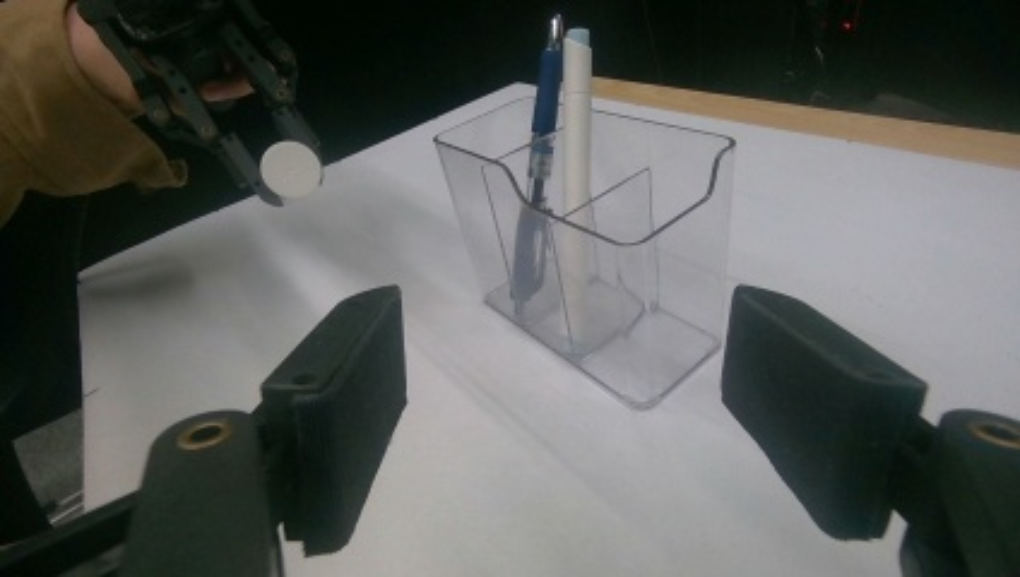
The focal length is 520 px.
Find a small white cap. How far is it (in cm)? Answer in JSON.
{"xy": [292, 167], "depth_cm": 27.2}
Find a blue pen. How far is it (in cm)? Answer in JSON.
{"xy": [530, 246], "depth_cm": 22.6}
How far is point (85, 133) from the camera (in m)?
0.323
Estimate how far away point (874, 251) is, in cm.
27.9
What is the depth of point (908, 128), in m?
0.410
